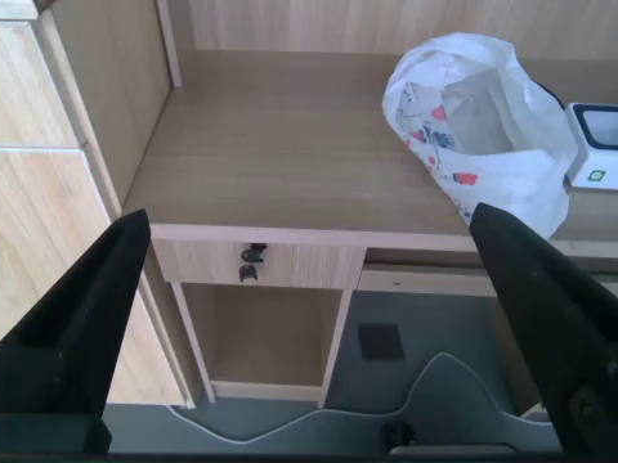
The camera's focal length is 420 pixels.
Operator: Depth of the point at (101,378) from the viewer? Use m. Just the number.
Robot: 0.092
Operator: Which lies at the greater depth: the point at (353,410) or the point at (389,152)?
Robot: point at (353,410)
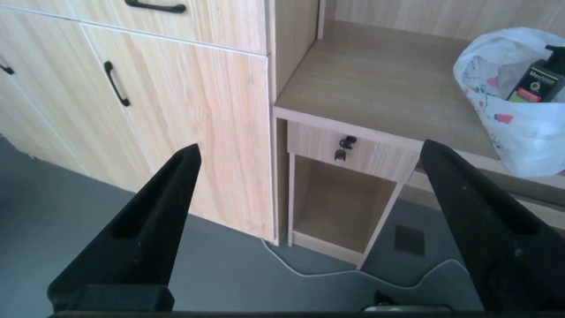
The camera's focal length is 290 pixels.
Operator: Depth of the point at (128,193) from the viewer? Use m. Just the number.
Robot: 1.191
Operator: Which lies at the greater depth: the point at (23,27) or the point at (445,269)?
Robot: point at (445,269)
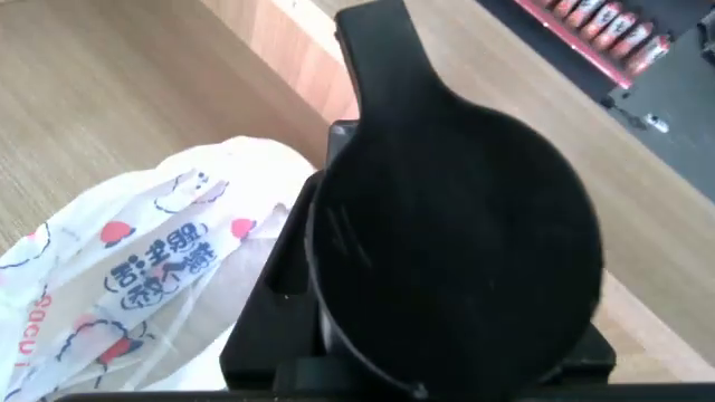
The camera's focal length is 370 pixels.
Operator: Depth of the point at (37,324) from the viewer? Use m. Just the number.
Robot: 0.319
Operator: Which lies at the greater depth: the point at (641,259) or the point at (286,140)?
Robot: point at (286,140)
